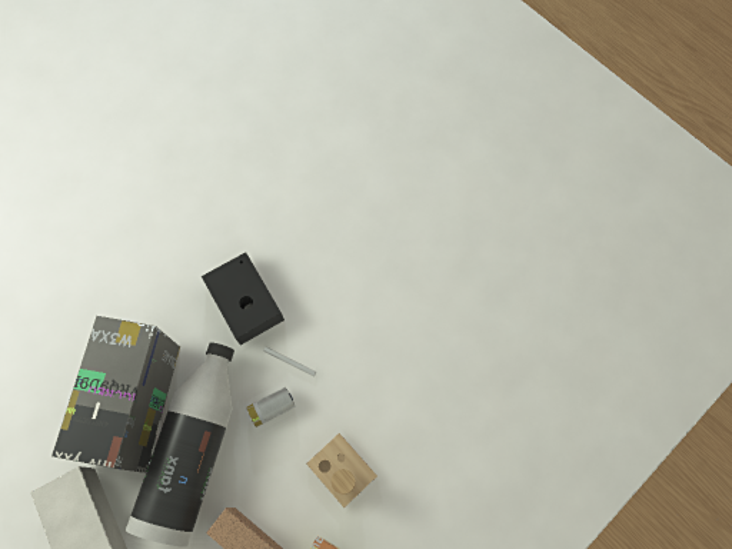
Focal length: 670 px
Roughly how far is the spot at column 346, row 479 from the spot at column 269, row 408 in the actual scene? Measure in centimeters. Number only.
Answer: 12.2
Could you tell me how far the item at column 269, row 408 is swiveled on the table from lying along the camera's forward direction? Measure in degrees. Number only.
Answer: 62
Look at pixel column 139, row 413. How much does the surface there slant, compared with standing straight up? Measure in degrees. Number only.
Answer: 0
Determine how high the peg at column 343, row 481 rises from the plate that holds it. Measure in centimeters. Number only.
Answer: 4.3
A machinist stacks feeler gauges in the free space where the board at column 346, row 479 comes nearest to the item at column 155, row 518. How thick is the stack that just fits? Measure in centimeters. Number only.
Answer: 9.6
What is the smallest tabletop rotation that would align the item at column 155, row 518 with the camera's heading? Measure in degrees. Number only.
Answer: 15
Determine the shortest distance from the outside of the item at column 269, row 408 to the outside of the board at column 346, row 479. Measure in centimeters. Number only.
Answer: 5.6
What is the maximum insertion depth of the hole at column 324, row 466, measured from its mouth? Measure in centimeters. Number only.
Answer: 0.9
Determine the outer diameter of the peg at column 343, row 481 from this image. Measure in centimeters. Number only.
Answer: 2.5
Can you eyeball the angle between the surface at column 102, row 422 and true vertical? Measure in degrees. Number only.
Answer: 90
